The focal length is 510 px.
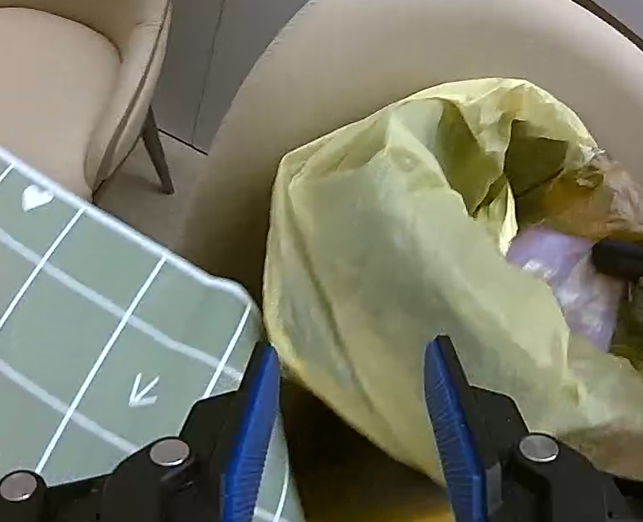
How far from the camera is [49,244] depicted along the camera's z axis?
21.2 cm

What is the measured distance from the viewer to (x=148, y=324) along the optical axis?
212 millimetres

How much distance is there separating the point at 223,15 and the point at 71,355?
32.08 inches

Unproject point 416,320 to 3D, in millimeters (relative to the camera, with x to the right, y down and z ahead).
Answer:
(33, 21, 177)

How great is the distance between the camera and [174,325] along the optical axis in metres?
0.22

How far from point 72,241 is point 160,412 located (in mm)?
88

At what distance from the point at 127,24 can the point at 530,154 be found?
599mm

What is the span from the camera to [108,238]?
22.3 centimetres

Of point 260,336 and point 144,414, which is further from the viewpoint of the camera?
point 260,336

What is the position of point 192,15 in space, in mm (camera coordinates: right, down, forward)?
(-251, -462, 865)

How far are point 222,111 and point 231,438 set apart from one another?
3.421ft

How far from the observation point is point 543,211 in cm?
31.6

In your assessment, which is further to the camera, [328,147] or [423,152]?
[328,147]

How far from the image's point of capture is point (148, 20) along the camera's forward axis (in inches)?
23.74

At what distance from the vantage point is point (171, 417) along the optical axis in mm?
197

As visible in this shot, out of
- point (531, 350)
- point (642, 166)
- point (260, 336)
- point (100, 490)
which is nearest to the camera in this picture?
point (100, 490)

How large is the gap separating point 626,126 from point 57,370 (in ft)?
1.21

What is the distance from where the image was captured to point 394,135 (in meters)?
0.20

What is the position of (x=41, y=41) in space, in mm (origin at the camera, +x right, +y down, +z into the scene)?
(-454, -342, 672)

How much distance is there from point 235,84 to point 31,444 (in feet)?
2.99

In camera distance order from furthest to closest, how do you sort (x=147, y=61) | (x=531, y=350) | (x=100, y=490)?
1. (x=147, y=61)
2. (x=531, y=350)
3. (x=100, y=490)

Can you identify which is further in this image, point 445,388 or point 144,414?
point 144,414

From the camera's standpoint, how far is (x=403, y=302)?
180 mm
